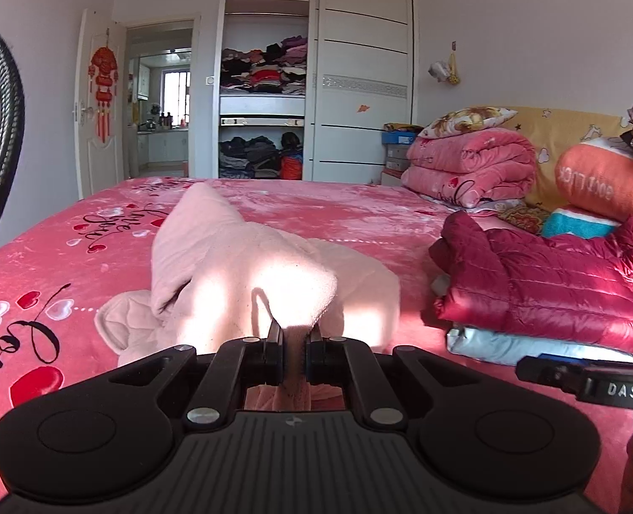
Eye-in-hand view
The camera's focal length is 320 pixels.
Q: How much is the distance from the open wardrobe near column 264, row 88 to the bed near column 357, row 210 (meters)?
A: Approx. 1.76 metres
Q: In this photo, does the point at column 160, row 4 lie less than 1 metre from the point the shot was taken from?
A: Nope
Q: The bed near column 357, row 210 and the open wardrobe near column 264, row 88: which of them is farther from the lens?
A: The open wardrobe
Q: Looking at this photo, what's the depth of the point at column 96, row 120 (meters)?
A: Approx. 1.93 metres
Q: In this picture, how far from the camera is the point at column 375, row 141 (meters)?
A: Approx. 2.36 metres
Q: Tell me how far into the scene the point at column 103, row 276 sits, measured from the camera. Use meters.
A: Approx. 0.44 metres
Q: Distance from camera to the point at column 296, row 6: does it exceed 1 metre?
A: Yep
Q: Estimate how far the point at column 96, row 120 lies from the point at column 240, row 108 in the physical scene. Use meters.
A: Approx. 1.25 metres
